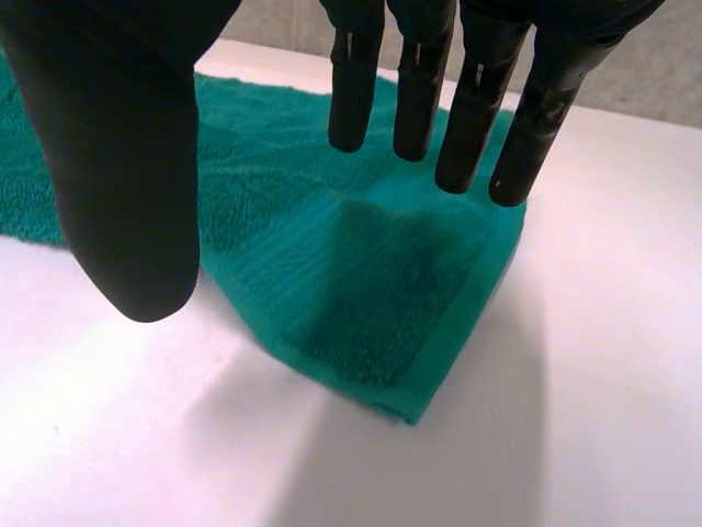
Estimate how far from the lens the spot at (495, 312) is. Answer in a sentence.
In this image, the depth of the spot at (495, 312) is roughly 23.0 cm.

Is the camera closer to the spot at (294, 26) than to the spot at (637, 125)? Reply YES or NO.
NO

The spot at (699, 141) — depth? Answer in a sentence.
The camera's distance to the spot at (699, 141) comes out to 49.8 cm.

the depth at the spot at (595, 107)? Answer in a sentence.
The spot at (595, 107) has a depth from the camera of 59.2 cm.

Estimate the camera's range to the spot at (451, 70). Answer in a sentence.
The spot at (451, 70) is at a depth of 62.7 cm.

